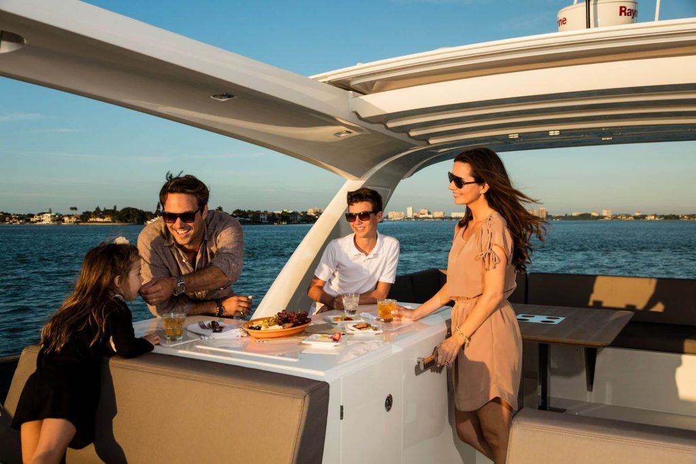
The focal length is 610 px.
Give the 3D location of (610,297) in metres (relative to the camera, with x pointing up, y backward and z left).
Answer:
(-0.66, -6.19, -2.67)

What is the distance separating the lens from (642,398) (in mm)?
5004

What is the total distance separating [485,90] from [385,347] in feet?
6.67

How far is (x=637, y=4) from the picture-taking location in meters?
3.65

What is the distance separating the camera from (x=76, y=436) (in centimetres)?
229

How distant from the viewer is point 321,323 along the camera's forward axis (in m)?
2.99

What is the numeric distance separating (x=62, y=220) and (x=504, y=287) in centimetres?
8566

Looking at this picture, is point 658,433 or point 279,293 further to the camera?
point 279,293

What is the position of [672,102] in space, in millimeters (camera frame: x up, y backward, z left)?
(863, -4059, -2159)

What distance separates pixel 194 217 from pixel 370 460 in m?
1.49

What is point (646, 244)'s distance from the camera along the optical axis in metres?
58.5

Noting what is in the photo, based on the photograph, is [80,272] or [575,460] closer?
[575,460]

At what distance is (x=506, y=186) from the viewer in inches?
109

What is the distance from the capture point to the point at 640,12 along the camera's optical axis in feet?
12.1

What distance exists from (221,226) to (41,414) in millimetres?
1464

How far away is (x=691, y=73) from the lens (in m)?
3.27

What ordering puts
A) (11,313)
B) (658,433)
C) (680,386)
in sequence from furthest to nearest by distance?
1. (11,313)
2. (680,386)
3. (658,433)

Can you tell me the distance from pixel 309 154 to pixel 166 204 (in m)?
2.06

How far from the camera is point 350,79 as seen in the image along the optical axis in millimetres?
3996

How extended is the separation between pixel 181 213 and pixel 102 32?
3.01 ft

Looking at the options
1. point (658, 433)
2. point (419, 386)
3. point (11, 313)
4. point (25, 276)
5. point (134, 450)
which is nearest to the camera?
point (658, 433)

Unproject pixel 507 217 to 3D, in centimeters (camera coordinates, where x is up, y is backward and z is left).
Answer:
(6, -278, -73)
